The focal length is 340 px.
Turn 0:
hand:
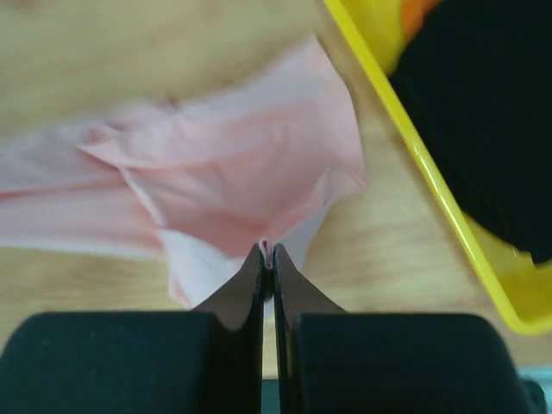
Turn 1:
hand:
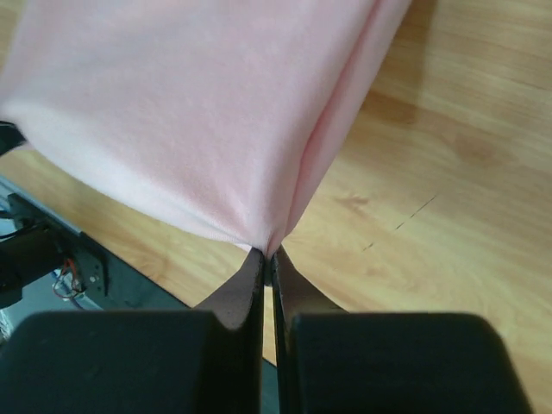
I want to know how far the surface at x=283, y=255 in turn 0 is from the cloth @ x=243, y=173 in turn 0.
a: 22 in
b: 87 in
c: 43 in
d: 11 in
d

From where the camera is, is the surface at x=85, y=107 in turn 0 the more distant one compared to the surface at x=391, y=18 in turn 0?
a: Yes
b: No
a

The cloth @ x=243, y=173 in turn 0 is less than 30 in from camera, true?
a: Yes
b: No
a

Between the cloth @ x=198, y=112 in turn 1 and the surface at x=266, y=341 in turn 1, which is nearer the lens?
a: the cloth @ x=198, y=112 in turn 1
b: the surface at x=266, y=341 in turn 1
b

